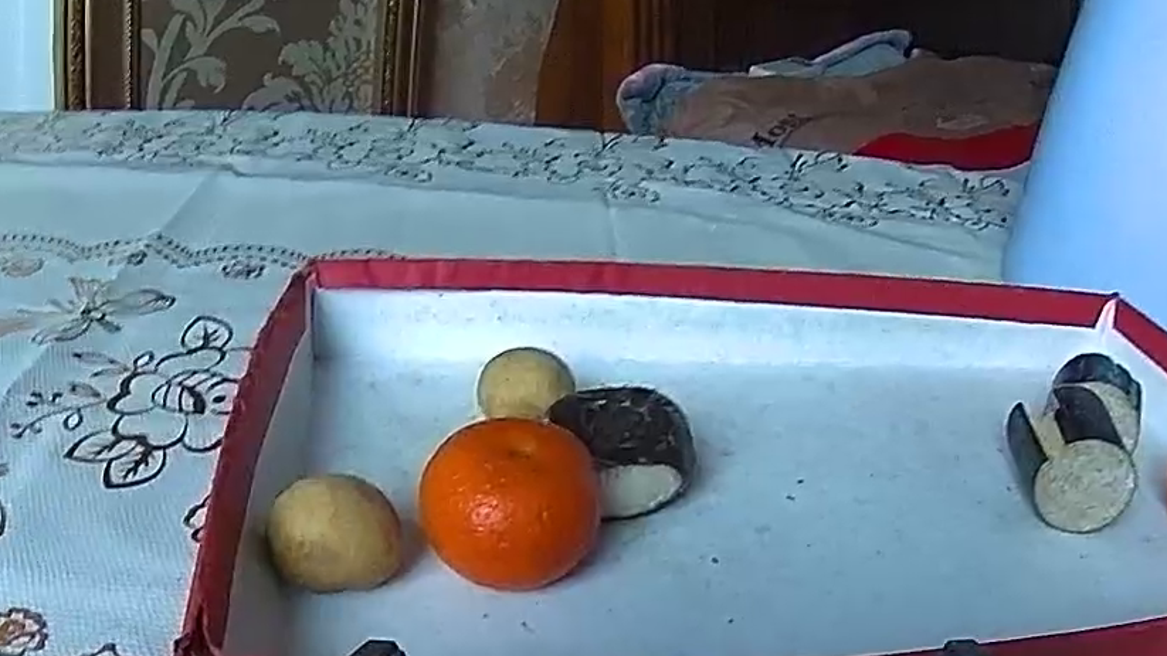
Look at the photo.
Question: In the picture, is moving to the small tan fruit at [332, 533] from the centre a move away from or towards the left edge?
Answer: towards

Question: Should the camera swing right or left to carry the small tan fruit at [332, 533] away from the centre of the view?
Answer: right

